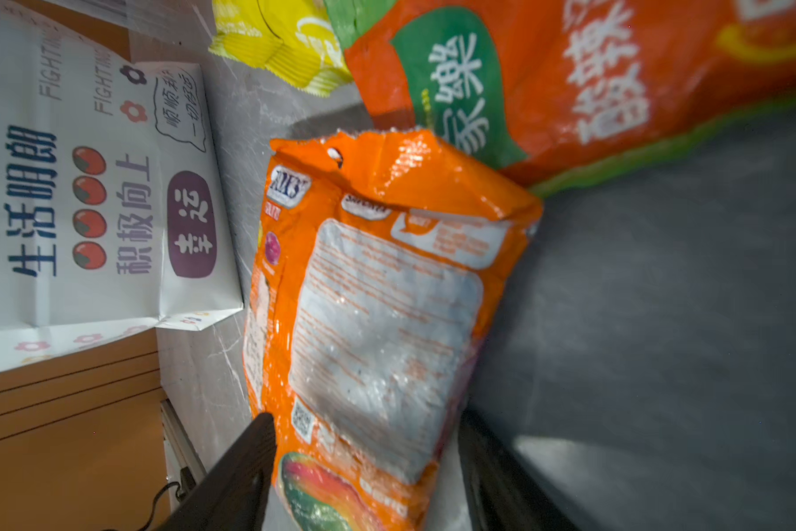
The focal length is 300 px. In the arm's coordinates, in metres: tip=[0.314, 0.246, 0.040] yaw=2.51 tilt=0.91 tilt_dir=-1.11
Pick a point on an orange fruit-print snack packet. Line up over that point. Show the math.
Orange fruit-print snack packet: at (397, 229)
Spot straight below the gripper: (362, 427)
Offset right in the picture ≈ 0.012 m
Offset up in the picture ≈ 0.058 m
Picture right, in the arm's axes = (cos(yaw), sin(yaw)) = (cos(2.51), sin(2.51)) = (-0.807, 0.590)
Picture up, in the arm's axes = (-sin(yaw), cos(yaw)) = (-0.590, -0.807)
Move = offset right × picture right + offset up × picture up = 0.012 × (-0.807, 0.590) + 0.058 × (-0.590, -0.807) = (-0.044, -0.040) m
Target = tip + move = (0.314, 0.246) + (-0.044, -0.040) = (0.270, 0.206) m
Distance to move = √((-0.044)² + (-0.040)²) = 0.059 m
Already lined up (within 0.02 m)? 0.059 ≥ 0.02, so no
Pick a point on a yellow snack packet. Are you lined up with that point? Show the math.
Yellow snack packet: at (277, 36)
Spot straight below the gripper: (362, 427)
Offset right in the picture ≈ -0.060 m
Offset up in the picture ≈ 0.136 m
Picture right, in the arm's axes = (cos(yaw), sin(yaw)) = (cos(2.51), sin(2.51)) = (-0.807, 0.590)
Picture up, in the arm's axes = (-sin(yaw), cos(yaw)) = (-0.590, -0.807)
Move = offset right × picture right + offset up × picture up = -0.060 × (-0.807, 0.590) + 0.136 × (-0.590, -0.807) = (-0.032, -0.145) m
Target = tip + move = (0.314, 0.246) + (-0.032, -0.145) = (0.282, 0.101) m
Distance to move = √((-0.032)² + (-0.145)²) = 0.148 m
Lined up (within 0.02 m)? 0.148 ≥ 0.02, so no
